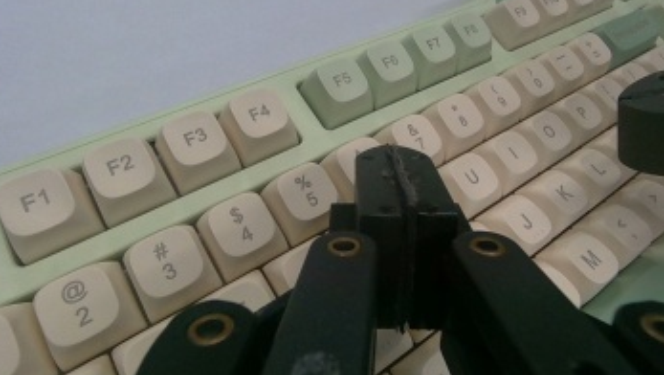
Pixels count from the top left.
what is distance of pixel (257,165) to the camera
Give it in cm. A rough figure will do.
12 centimetres
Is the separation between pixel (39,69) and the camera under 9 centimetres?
no
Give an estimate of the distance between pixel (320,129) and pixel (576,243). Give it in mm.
83 millimetres
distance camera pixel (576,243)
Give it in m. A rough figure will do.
0.12 metres
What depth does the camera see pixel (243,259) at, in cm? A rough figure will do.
10 centimetres
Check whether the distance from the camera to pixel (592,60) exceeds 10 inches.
no
